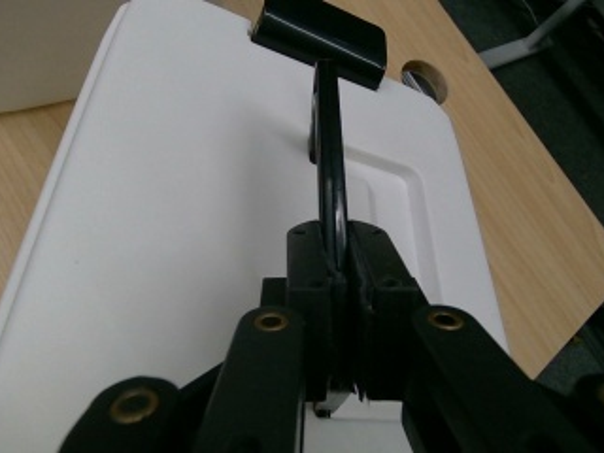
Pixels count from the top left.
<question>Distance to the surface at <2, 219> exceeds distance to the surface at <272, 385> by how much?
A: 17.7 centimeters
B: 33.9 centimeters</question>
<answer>A</answer>
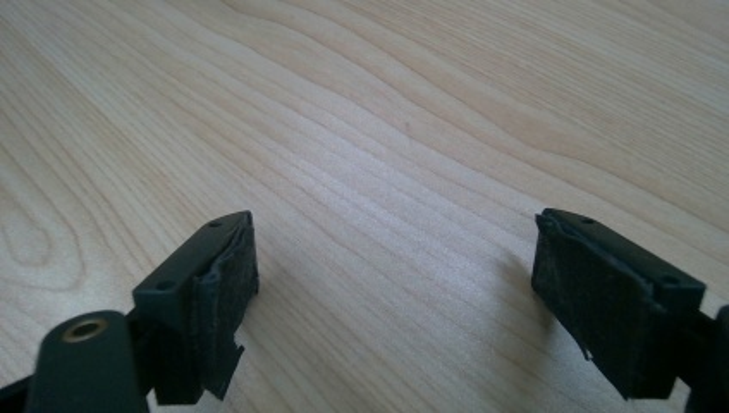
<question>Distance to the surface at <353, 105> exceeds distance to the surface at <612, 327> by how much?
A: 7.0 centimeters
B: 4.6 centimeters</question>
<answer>A</answer>
